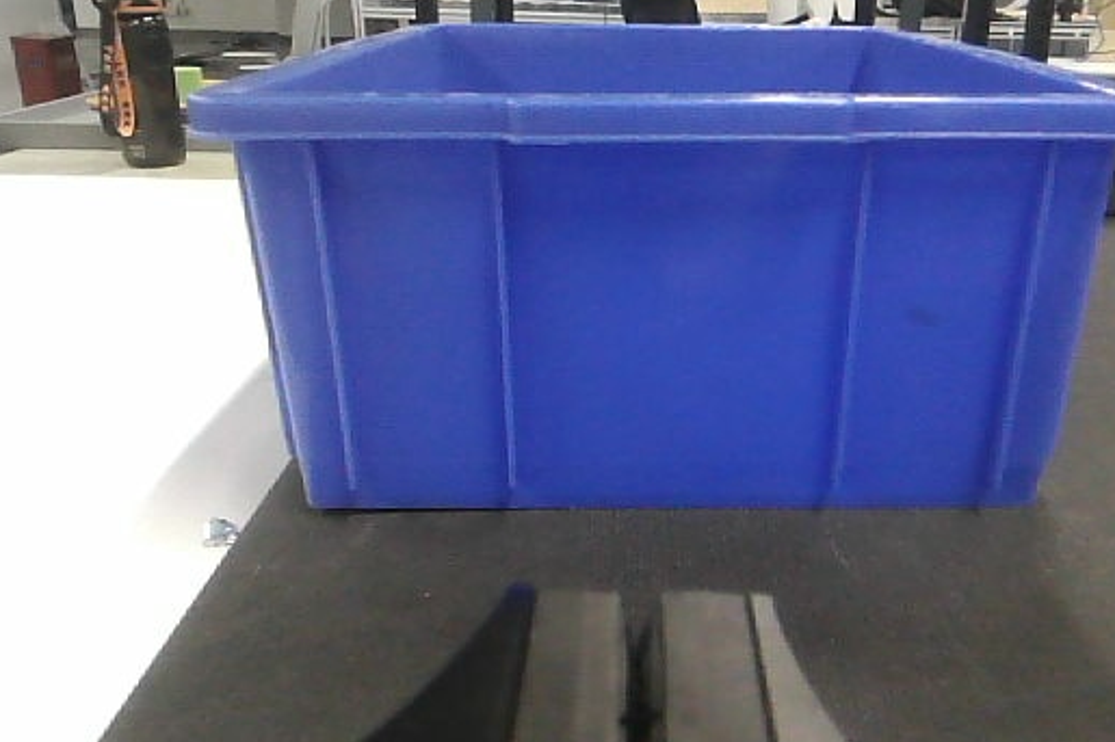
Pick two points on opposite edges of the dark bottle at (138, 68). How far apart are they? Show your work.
Actual size: about 8.9 cm
Opposite edges: (97, 74), (174, 63)
Apparent size = sqrt((174 - 97)^2 + (74 - 63)^2) = 78 px
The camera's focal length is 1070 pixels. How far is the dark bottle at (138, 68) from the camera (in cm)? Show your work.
Depth = focal length * actual size / apparent size = 1070 * 8.9 / 78 = 122.1 cm
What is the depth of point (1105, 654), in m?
0.36
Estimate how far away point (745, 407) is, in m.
0.43
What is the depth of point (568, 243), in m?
0.40
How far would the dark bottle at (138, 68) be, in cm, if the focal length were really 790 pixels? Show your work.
Depth = focal length * actual size / apparent size = 790 * 8.9 / 78 = 90.1 cm
